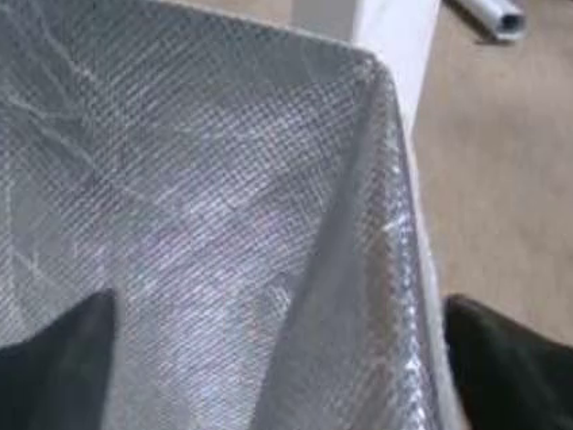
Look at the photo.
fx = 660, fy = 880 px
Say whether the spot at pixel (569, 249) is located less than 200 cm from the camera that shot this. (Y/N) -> Y
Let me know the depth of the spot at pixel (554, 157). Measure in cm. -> 84.8 cm
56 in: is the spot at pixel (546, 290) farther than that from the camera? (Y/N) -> N
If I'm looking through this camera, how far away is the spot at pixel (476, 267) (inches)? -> 25.2 in
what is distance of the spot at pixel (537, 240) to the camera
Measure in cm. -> 69.8 cm
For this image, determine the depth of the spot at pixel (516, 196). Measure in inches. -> 29.7 in
